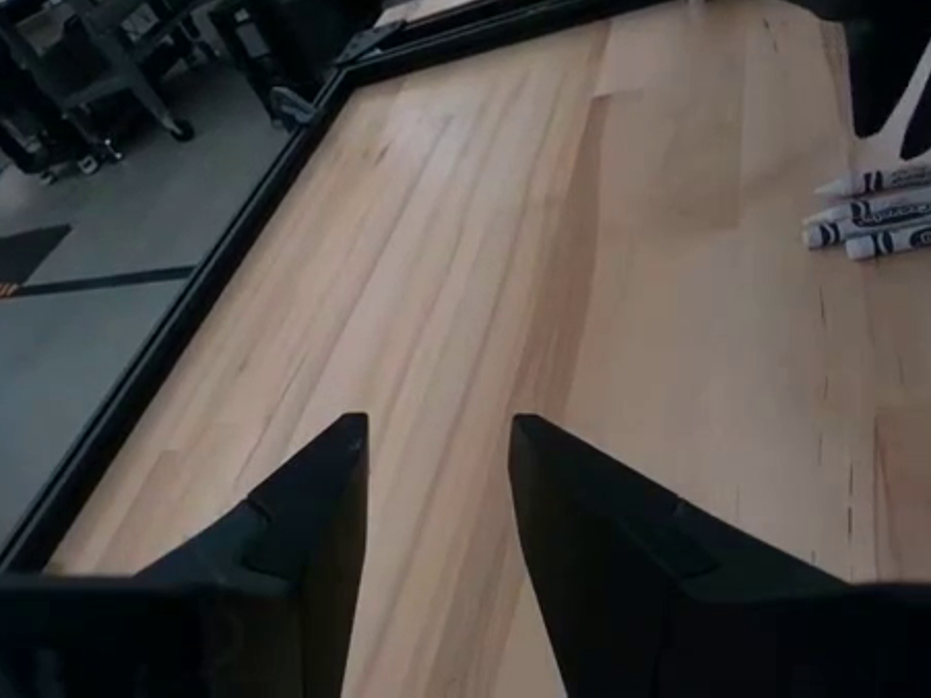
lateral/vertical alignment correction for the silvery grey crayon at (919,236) Go 20.7 cm right and 0.0 cm up.
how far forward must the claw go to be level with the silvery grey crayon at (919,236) About 17.0 cm.
